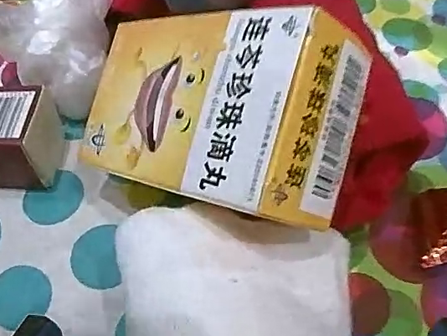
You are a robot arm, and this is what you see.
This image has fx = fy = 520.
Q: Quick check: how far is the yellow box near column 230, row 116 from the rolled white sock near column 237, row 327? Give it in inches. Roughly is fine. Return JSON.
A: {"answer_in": 2}
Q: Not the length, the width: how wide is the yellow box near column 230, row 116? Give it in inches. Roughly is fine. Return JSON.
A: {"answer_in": 2}
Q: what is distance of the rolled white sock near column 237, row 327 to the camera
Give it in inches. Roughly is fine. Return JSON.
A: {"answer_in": 4}
